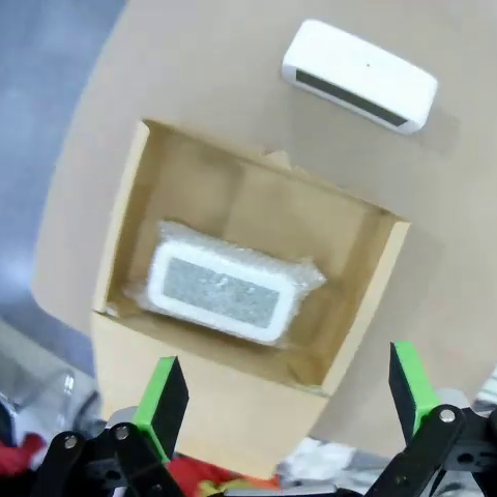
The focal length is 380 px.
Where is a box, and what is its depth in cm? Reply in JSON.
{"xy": [257, 396], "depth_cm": 34.4}
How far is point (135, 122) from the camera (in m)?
0.370
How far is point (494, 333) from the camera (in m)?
0.415
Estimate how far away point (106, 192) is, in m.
0.388
